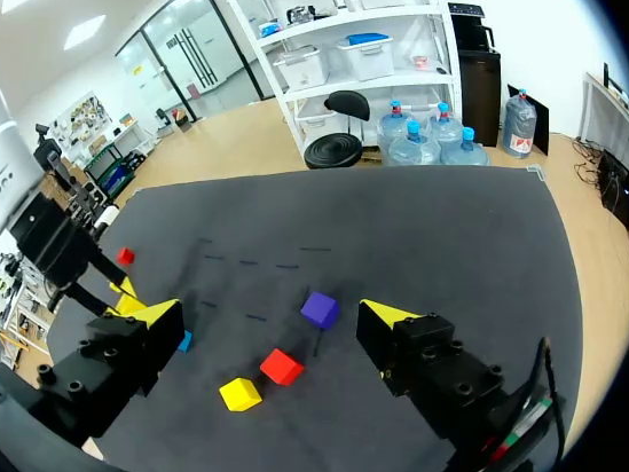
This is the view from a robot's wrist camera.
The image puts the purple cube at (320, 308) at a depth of 25.9 cm.
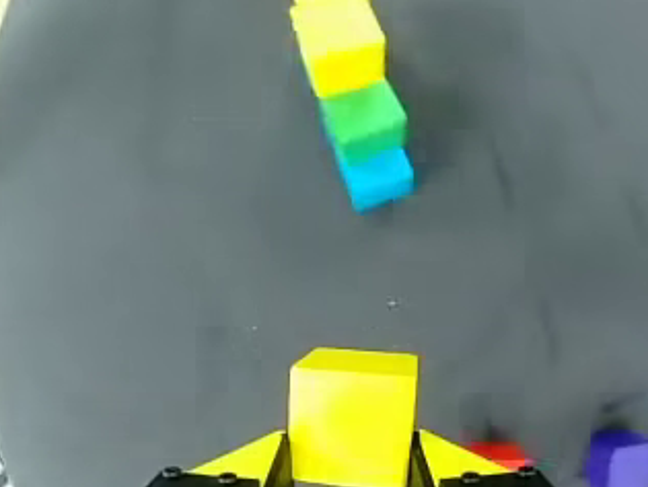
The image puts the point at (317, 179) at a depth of 23.9 cm.
